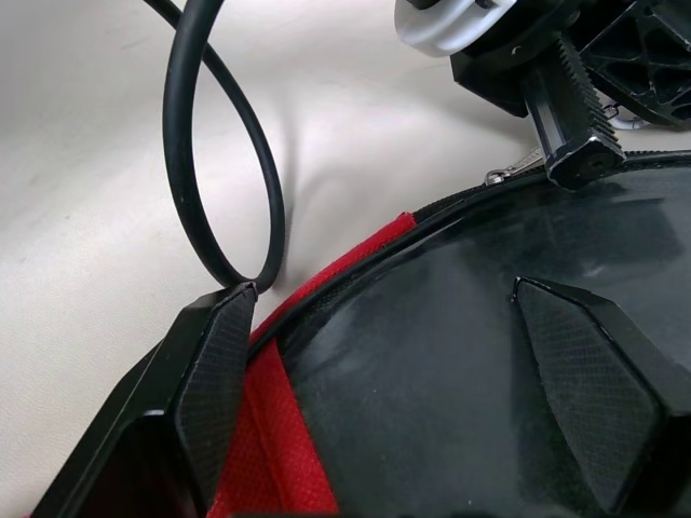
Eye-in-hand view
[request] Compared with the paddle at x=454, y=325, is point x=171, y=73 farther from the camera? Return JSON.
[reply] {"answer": false}
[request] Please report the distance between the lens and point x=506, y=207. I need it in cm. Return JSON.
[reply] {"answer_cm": 11.7}
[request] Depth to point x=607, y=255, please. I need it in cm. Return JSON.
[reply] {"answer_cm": 11.0}
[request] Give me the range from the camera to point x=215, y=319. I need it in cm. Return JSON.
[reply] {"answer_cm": 7.5}
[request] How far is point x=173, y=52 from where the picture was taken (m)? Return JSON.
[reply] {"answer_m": 0.076}
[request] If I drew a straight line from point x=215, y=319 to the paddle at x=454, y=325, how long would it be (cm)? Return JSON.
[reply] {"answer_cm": 5.7}
